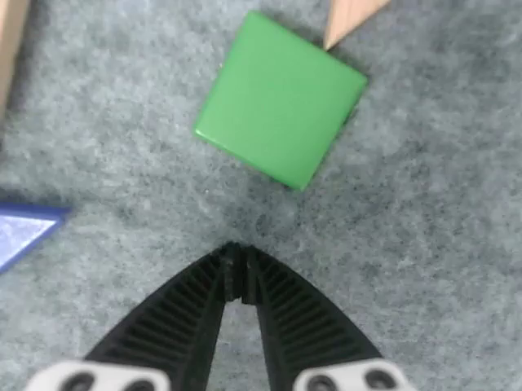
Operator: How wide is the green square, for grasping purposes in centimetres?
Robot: 3.5
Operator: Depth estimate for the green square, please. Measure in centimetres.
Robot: 9.6
